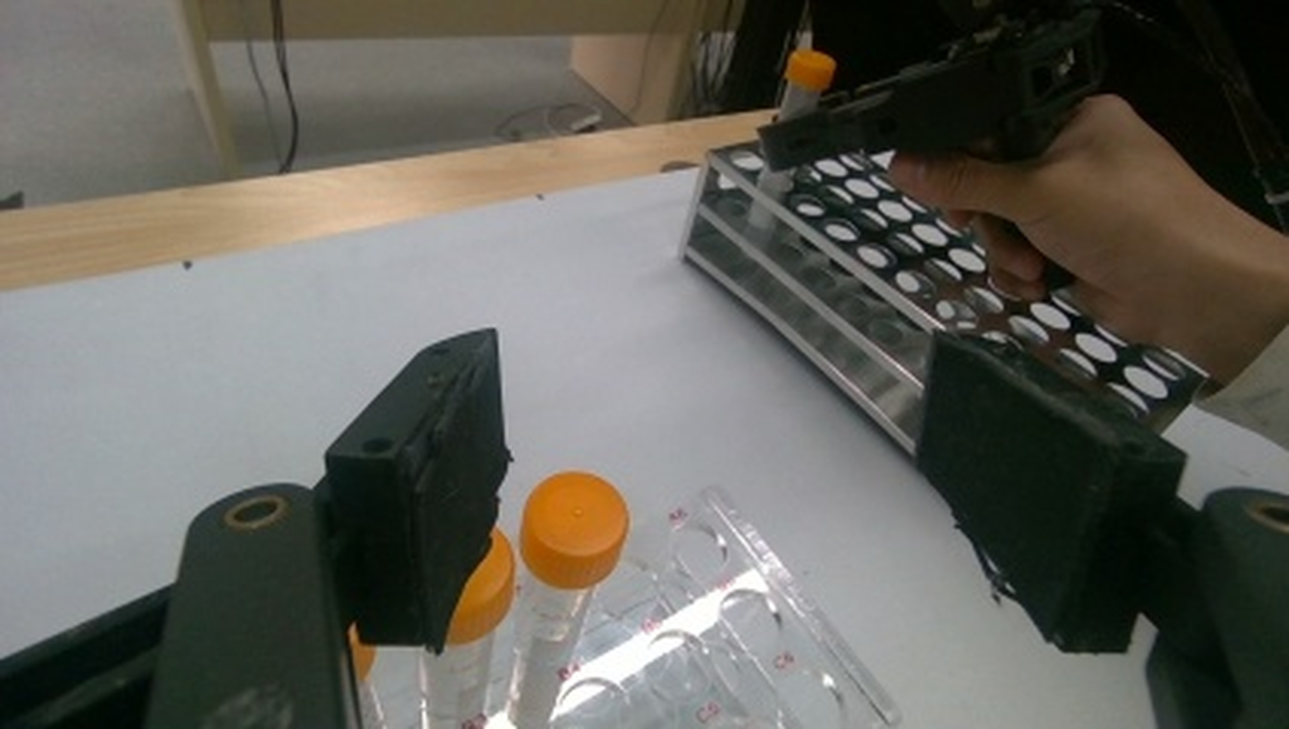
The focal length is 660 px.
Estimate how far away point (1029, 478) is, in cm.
7.7
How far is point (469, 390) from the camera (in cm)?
8.2
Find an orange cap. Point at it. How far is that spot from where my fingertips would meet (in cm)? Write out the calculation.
Where the fingertips would meet: at (703, 376), depth ≈ 11.2 cm
Orange cap: at (576, 508), depth ≈ 13.1 cm
Forward = object depth - fingertip depth = 13.1 - 11.2 = 1.9 cm
Right of the fingertips ≈ -2.3 cm
Down from the fingertips ≈ 2.7 cm
Straight-line distance = sqrt(forward^2 + right^2 + down^2) = sqrt(1.9^2 + (-2.3)^2 + 2.7^2) = 4.0 cm
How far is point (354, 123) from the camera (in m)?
1.82
